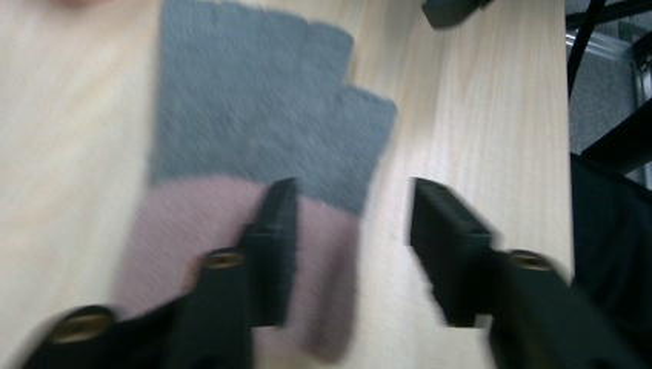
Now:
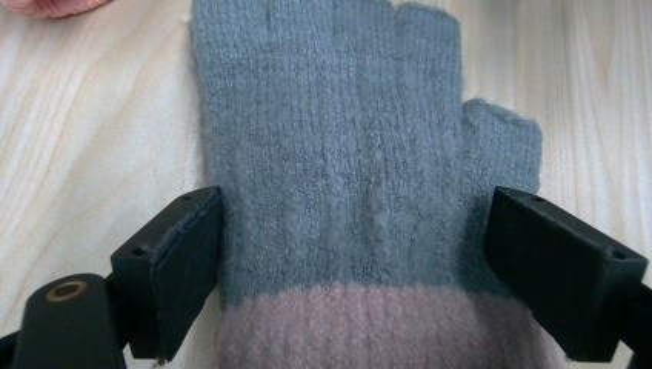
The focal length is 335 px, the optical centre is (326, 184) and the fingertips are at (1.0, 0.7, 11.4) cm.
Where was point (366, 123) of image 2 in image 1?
[264, 90]
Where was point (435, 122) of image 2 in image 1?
[315, 94]
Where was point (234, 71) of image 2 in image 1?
[185, 49]
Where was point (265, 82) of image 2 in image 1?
[205, 58]
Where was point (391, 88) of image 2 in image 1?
[289, 71]
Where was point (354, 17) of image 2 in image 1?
[275, 27]
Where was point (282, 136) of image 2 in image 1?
[209, 93]
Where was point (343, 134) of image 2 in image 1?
[247, 96]
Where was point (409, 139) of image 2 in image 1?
[291, 101]
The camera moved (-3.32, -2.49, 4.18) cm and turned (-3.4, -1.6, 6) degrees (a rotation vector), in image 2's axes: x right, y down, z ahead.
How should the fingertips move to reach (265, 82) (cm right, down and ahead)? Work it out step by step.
In image 1: (205, 58)
Lens distortion: small
With the camera's turn undone = (205, 58) rotated by (3.4, 1.6, -6) degrees = (199, 49)
Disparity in x = 199 − 265 = -66 px
Pixels from centre = 199 − 326 = -127 px
Depth = (focal length × move right − pixels from centre × move ahead) / disparity = (335 × (-3.32) − (-127) × 4.18) / (-66) = (-1112.2 − (-530.86)) / (-66) = -581.34 / (-66) = 8.8 cm
Right of the camera = (x − centre x) × depth / focal length = (265 − 326) × 8.8 / 335 = -1.6 cm
Down from the camera = (y − centre y) × depth / focal length = (82 − 184) × 8.8 / 335 = -2.7 cm
From the fingertips = (right, down, depth) − fingertips = (-1.6, -2.7, 8.8) − (1.0, 0.7, 11.4) = (-2.6, -3.4, -2.6) cm
Between the fingers? no
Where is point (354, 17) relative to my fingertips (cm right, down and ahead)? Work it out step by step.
In image 1: (275, 27)
Lens distortion: small
With the camera's turn undone = (275, 27) rotated by (3.4, 1.6, -6) degrees = (266, 9)
Disparity in x = 266 − 354 = -88 px
Pixels from centre = 266 − 326 = -60 px
Depth = (focal length × move right − pixels from centre × move ahead) / disparity = (335 × (-3.32) − (-60) × 4.18) / (-88) = (-1112.2 − (-250.8)) / (-88) = -861.4 / (-88) = 9.8 cm
Right of the camera = (x − centre x) × depth / focal length = (354 − 326) × 9.8 / 335 = 0.8 cm
Down from the camera = (y − centre y) × depth / focal length = (17 − 184) × 9.8 / 335 = -4.9 cm
From the fingertips = (right, down, depth) − fingertips = (0.8, -4.9, 9.8) − (1.0, 0.7, 11.4) = (-0.2, -5.6, -1.6) cm
Between the fingers? no
